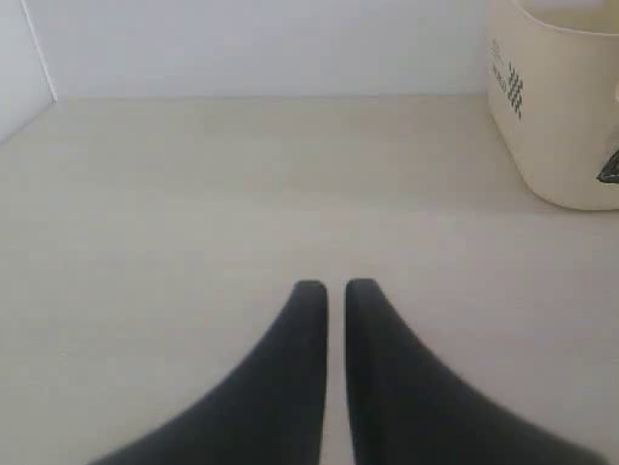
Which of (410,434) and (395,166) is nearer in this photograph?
(410,434)

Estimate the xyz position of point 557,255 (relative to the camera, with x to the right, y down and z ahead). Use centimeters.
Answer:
(17.0, 1.6, 40.7)

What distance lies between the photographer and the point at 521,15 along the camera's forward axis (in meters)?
0.413

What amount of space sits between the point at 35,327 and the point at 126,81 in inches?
14.76

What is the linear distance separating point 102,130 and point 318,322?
0.593 m

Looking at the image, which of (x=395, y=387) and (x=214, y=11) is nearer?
(x=395, y=387)

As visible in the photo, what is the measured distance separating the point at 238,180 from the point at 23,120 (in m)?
0.293

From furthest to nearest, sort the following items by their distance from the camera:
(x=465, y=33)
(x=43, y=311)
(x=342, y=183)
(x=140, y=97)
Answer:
1. (x=140, y=97)
2. (x=465, y=33)
3. (x=342, y=183)
4. (x=43, y=311)

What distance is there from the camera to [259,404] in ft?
0.239

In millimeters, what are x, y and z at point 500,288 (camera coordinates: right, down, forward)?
(124, 36, 386)

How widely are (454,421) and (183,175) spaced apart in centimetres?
49.9

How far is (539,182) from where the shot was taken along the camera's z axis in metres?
0.446

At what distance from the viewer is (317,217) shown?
47.0 centimetres

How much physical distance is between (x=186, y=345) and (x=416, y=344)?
0.298 m

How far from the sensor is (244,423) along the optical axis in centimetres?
6.8

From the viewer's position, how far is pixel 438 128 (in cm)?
58.0

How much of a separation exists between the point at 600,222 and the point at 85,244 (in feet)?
1.263

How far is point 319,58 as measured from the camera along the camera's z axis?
63.9 centimetres

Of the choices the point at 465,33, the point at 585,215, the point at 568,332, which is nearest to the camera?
the point at 568,332

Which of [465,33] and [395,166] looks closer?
[395,166]

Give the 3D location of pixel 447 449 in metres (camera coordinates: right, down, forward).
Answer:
(0.014, 0.021, 0.060)

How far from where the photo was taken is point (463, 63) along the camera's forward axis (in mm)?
621

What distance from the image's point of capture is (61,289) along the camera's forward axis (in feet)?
1.397
